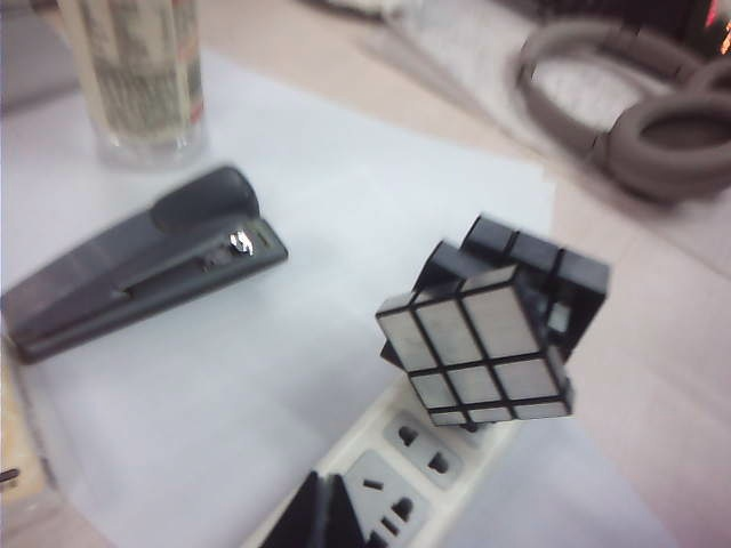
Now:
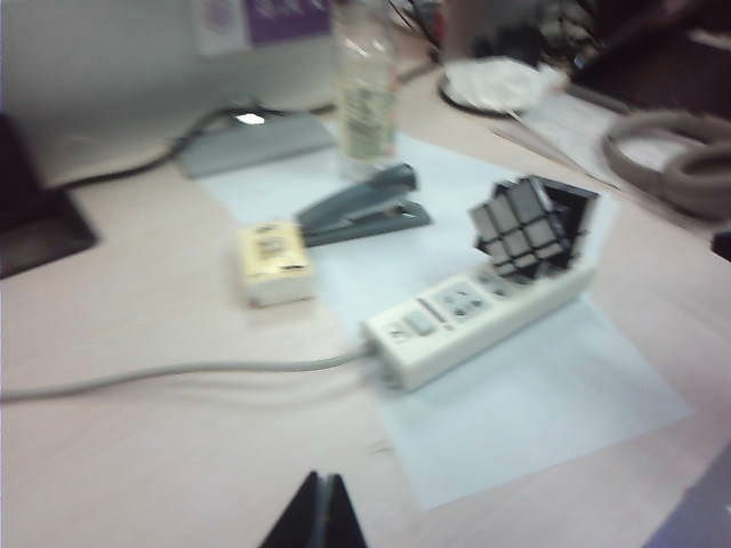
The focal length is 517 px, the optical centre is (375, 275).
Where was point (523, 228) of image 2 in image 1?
[492, 366]
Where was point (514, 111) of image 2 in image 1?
[389, 12]
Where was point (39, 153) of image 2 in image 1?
out of view
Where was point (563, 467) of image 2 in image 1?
out of view
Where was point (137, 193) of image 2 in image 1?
out of view
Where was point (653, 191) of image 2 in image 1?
[593, 159]
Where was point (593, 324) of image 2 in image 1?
[565, 442]
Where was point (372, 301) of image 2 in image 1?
[193, 484]
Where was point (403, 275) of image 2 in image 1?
[249, 397]
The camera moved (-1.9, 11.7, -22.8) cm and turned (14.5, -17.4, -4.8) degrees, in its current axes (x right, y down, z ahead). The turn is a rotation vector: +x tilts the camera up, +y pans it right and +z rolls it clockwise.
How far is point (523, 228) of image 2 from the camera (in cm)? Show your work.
In image 1: (492, 366)
Lens distortion: small
Corrected for the turn = (492, 366) rotated by (-14.5, 17.4, 4.8) degrees = (680, 554)
Disparity in y = 554 - 228 = 326 px
Pixels from centre = 554 - 275 = 279 px
Depth = (focal length · move down - pixels from centre · move ahead) / disparity = (517 · 11.7 - 279 · (-22.8)) / 326 = (6048.9 - (-6361.2)) / 326 = 12410.1 / 326 = 38.1 cm
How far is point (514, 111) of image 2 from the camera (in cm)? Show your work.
In image 1: (389, 12)
Lens distortion: small
Corrected for the turn = (389, 12) rotated by (-14.5, 17.4, 4.8) degrees = (561, 159)
Disparity in y = 159 - 111 = 48 px
Pixels from centre = 159 - 275 = -116 px
Depth = (focal length · move down - pixels from centre · move ahead) / disparity = (517 · 11.7 - (-116) · (-22.8)) / 48 = (6048.9 - 2644.8) / 48 = 3404.1 / 48 = 70.9 cm
